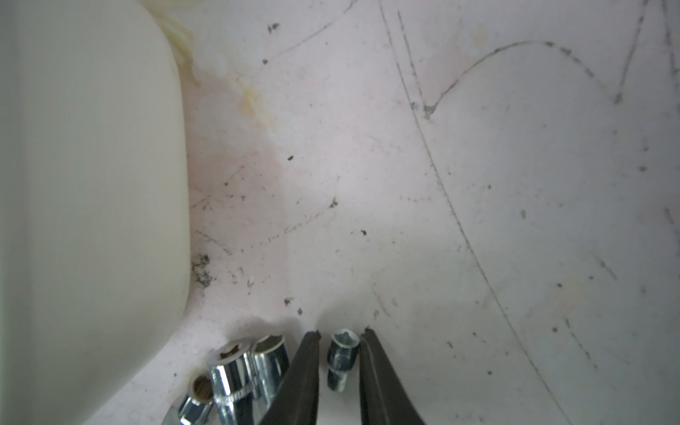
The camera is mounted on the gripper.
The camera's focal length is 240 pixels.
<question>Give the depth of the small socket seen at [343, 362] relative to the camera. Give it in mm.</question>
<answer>around 93 mm</answer>
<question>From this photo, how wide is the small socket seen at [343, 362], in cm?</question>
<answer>around 1.1 cm</answer>
